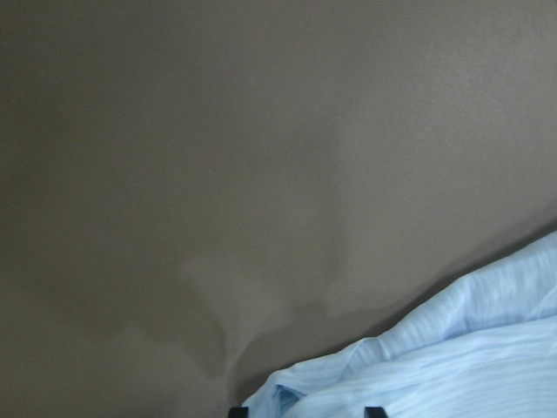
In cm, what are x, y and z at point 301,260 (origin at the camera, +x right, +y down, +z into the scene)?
(1.0, 2.3, 18.5)

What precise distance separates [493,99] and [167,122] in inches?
6.05

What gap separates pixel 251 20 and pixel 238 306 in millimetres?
122

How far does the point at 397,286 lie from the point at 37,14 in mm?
191

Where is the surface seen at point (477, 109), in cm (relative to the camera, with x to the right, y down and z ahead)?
(9.5, -4.9, 19.4)

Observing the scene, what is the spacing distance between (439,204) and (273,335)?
0.333 ft

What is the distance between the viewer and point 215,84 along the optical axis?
0.17m

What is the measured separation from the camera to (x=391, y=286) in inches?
7.78

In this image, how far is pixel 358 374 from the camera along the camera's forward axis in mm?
194

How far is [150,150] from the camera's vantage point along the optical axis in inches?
6.51

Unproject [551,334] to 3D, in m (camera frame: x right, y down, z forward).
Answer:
(0.140, 0.063, 0.207)

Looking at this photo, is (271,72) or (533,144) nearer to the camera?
(271,72)

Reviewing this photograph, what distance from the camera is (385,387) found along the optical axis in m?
0.20

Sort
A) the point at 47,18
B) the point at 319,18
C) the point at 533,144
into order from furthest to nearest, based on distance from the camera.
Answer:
the point at 533,144 → the point at 319,18 → the point at 47,18

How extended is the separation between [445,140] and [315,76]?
70 millimetres

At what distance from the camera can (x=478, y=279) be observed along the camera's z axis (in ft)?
0.66

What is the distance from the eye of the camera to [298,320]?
189mm

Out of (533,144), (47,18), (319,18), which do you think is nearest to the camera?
(47,18)

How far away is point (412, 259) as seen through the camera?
0.20 m

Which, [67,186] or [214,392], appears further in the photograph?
[214,392]

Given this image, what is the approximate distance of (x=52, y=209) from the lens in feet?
0.52

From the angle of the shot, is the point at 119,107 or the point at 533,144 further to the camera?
the point at 533,144
